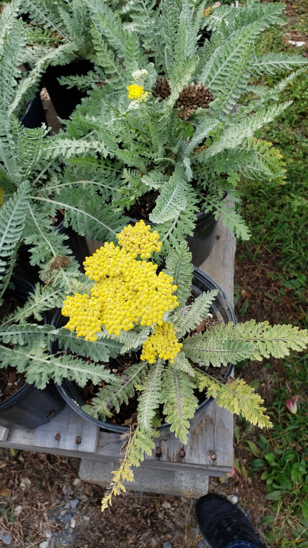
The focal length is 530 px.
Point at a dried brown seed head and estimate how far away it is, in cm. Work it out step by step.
Location: (195, 97)
Opposite edges: (175, 101), (212, 94)
Size in pixels = √((212 − 175)² + (101 − 94)²) = 38 px
Real size ≈ 6.0 cm
Distance from the camera = focal length × real size / size in pixels = 530 × 6.0 / 38 = 83.7 cm
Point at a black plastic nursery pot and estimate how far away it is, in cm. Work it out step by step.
Location: (164, 428)
Opposite edges: (76, 411), (227, 301)
Size in pixels = √((227 − 76)² + (411 − 301)²) = 187 px
Real size ≈ 29.7 cm
Distance from the camera = focal length × real size / size in pixels = 530 × 29.7 / 187 = 84.2 cm
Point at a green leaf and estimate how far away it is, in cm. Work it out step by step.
Location: (178, 401)
Opposite edges: (172, 365), (183, 442)
Size in pixels = √((183 − 172)² + (442 − 365)²) = 78 px
Real size ≈ 10.8 cm
Distance from the camera = focal length × real size / size in pixels = 530 × 10.8 / 78 = 73.4 cm
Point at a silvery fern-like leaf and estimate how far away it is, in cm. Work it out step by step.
Location: (242, 129)
Opposite edges: (198, 158), (290, 101)
Size in pixels = √((290 − 198)² + (158 − 101)²) = 108 px
Real size ≈ 16.4 cm
Distance from the camera = focal length × real size / size in pixels = 530 × 16.4 / 108 = 80.5 cm
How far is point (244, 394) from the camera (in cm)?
73.9
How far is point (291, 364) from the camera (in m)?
1.227
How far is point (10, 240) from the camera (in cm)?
81.5
